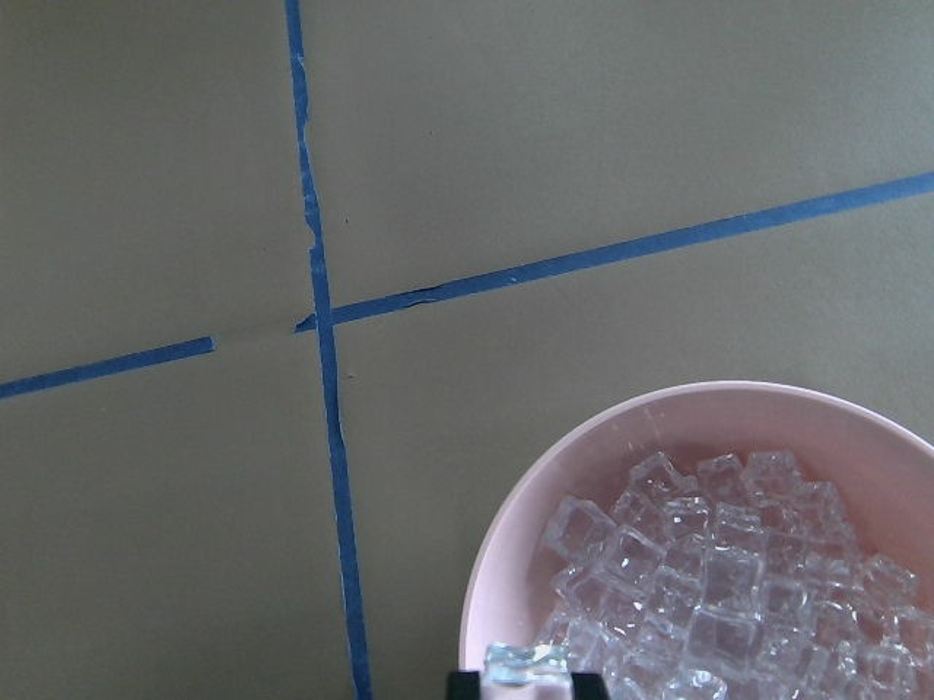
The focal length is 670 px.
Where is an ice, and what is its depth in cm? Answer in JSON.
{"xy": [578, 528], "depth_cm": 30.5}
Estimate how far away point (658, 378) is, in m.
0.354
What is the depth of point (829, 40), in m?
0.377
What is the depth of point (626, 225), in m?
0.376
